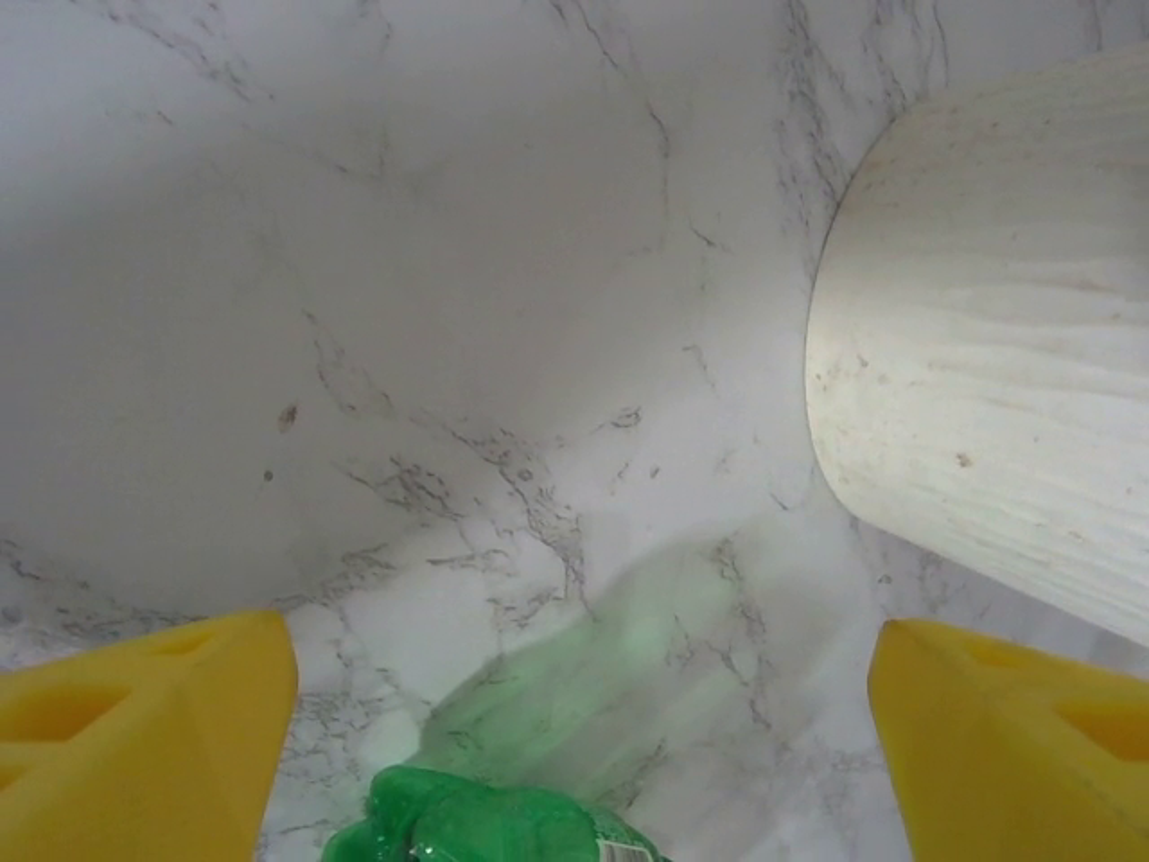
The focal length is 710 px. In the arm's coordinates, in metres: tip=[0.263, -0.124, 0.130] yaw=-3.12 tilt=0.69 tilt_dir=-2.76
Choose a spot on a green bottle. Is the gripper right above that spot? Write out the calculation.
Green bottle: at (424, 816)
Where the gripper would land: (305, 436)
Offset right in the picture ≈ 0.010 m
Offset up in the picture ≈ -0.103 m
Picture right, in the arm's axes = (cos(yaw), sin(yaw)) = (cos(-3.12), sin(-3.12)) = (-1.000, -0.022)
Picture up, in the arm's axes = (-sin(yaw), cos(yaw)) = (0.022, -1.000)
Move = offset right × picture right + offset up × picture up = 0.010 × (-1.000, -0.022) + (-0.103) × (0.022, -1.000) = (-0.012, 0.103) m
Target = tip + move = (0.263, -0.124) + (-0.012, 0.103) = (0.251, -0.021) m
Distance to move = √((-0.012)² + 0.103²) = 0.104 m
Lined up (within 0.02 m)? 0.104 ≥ 0.02, so no
